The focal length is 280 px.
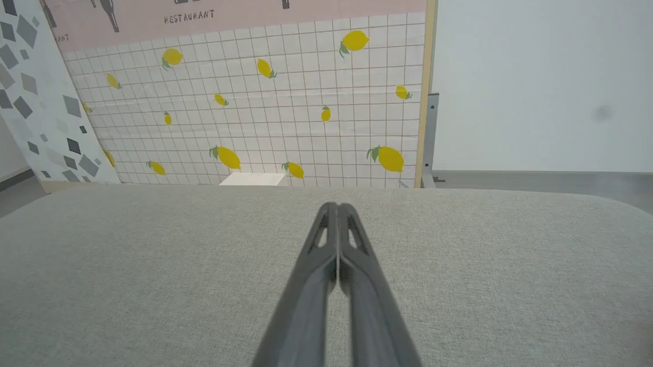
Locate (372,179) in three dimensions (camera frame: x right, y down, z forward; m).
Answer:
(0.157, -0.014, 0.958)

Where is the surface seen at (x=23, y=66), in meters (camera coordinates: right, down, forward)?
(-1.158, -0.447, 1.034)

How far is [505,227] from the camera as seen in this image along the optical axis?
0.332 meters

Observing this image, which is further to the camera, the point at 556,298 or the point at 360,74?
the point at 360,74

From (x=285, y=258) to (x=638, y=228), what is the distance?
414 millimetres

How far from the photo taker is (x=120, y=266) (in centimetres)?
31.8

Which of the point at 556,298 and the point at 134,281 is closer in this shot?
the point at 556,298

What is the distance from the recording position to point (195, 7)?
32.05 inches

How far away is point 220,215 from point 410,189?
28.4cm

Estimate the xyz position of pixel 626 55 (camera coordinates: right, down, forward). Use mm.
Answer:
(902, -385, 804)

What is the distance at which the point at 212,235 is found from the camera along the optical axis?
35.7cm

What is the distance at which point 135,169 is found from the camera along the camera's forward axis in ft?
3.839

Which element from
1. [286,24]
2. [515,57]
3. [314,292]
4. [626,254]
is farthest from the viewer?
[515,57]

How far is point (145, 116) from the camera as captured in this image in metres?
1.034

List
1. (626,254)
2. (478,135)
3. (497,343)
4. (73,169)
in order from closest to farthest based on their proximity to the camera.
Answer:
1. (497,343)
2. (626,254)
3. (478,135)
4. (73,169)

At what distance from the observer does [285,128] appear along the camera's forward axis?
3.089 ft

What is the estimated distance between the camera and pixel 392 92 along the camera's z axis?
0.817m

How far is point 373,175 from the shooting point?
3.130ft

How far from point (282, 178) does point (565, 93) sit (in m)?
0.965

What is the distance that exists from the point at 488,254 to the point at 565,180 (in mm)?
1011

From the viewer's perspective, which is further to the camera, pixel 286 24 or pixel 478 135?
pixel 478 135

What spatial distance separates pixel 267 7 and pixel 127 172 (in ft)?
2.964

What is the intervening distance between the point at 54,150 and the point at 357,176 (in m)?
1.338
